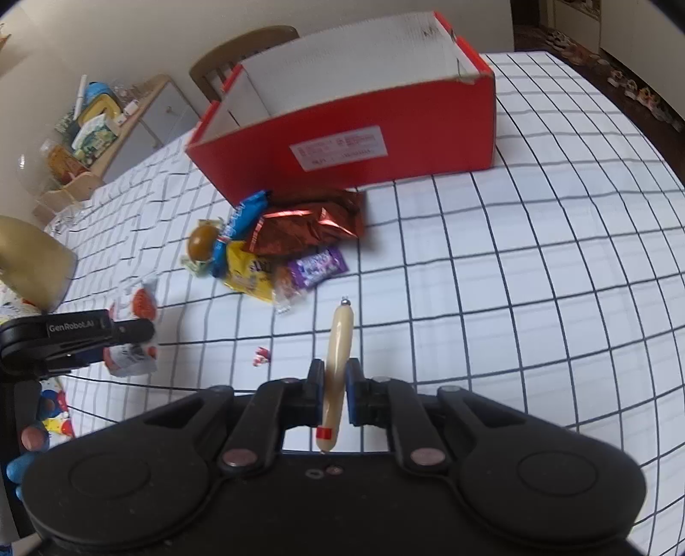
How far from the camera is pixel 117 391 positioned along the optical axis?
298 millimetres

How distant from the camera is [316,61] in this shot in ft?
1.149

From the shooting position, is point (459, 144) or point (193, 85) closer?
point (459, 144)

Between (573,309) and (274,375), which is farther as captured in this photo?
(274,375)

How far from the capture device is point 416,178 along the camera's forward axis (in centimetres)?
28.9

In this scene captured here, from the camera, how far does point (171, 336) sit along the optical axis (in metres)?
0.302

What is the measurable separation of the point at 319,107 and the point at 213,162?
0.391ft

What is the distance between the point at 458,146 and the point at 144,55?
1.217 meters

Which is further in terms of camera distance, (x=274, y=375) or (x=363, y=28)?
(x=363, y=28)

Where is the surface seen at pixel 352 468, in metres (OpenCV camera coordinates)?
(0.003, 0.035, 0.055)

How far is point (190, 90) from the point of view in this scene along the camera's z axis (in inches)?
37.61

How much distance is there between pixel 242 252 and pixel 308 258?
57mm

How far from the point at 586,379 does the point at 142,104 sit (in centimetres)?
126.0

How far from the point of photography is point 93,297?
1.316ft

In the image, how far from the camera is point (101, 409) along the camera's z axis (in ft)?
0.970

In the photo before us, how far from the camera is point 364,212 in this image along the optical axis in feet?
0.951

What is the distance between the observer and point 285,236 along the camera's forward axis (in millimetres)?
253

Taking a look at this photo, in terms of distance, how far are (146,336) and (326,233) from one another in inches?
6.46

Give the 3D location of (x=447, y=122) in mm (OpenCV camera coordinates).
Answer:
(91, -137, 222)

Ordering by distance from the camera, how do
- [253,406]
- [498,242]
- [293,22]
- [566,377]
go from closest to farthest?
[253,406]
[566,377]
[498,242]
[293,22]

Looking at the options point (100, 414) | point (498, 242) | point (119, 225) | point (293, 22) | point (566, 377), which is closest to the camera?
point (566, 377)

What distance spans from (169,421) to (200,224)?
293 mm

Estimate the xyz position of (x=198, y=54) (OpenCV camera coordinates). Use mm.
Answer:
(-492, -849, 827)
